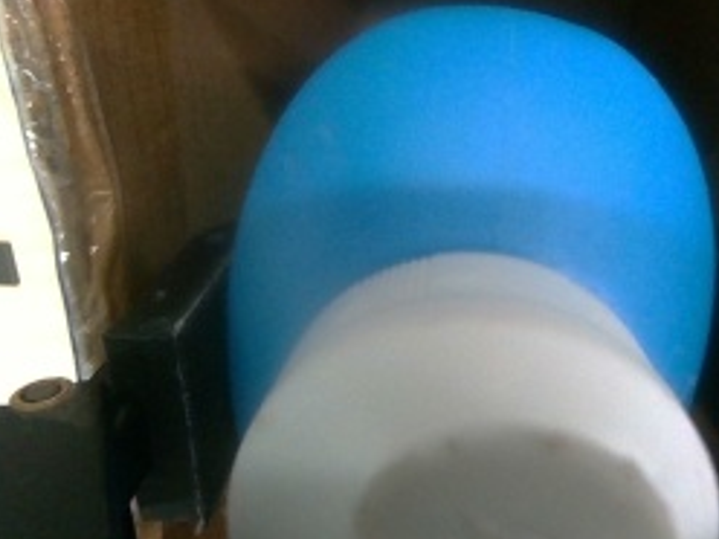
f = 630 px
Query: Looking at this photo, what's the depth of the spot at pixel (x=42, y=259) (inches)? Answer in JSON.
Result: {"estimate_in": 11.8}
Query: Is the spot at pixel (x=192, y=134) more distant from the camera than 4 in? Answer in JSON.
Result: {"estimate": false}
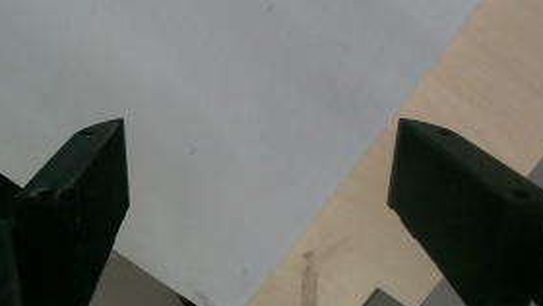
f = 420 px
Query: Looking at this photo, what's the depth of the spot at pixel (x=258, y=136) (inches)? Answer in JSON.
Result: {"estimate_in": 12.1}
Query: Is the spot at pixel (x=144, y=175) more distant from the camera than 7 in? Answer in JSON.
Result: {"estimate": true}
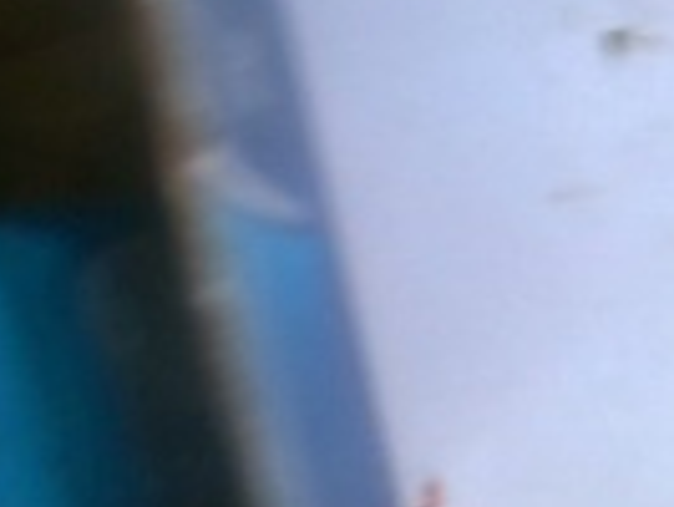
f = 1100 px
Query: Looking at this photo, what's the depth of the spot at pixel (x=448, y=164) (inches)? Answer in JSON.
Result: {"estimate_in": 12.0}
Query: Is the spot at pixel (x=620, y=32) more distant from the camera than 20 in? Answer in JSON.
Result: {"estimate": false}
